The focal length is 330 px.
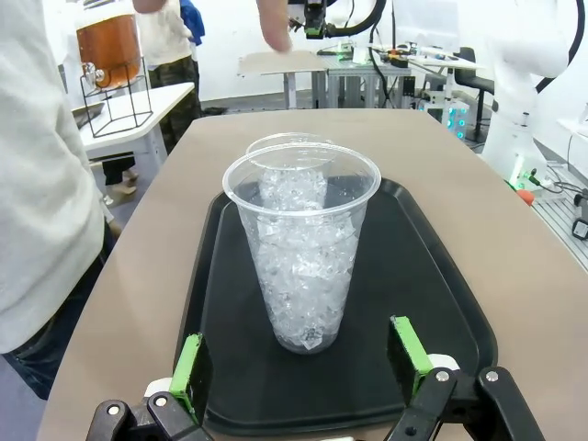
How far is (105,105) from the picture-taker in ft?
3.26

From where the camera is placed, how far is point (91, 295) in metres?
0.31

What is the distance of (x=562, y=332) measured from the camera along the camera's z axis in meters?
0.26

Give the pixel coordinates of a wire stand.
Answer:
(114, 96)

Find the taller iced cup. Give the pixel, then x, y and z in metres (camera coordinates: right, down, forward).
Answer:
(303, 257), at (0.001, 0.011, 0.188)

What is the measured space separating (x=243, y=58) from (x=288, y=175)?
2.80 meters

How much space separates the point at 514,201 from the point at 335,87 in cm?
223.6

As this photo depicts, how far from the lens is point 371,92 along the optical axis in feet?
7.58

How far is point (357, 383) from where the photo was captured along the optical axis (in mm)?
239

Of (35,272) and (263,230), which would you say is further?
(35,272)

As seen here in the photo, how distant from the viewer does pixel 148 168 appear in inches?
93.75

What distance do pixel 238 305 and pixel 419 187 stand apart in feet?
1.06

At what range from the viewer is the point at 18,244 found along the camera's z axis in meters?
0.26

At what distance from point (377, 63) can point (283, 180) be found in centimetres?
227.6

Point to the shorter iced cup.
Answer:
(289, 147)

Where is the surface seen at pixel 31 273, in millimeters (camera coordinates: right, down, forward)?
(-292, 38, 275)

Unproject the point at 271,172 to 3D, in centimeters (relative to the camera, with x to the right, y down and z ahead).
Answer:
(-2.0, -4.5, 22.4)

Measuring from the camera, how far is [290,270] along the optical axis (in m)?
0.20

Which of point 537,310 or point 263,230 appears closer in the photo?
point 263,230

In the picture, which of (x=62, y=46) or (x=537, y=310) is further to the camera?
(x=62, y=46)
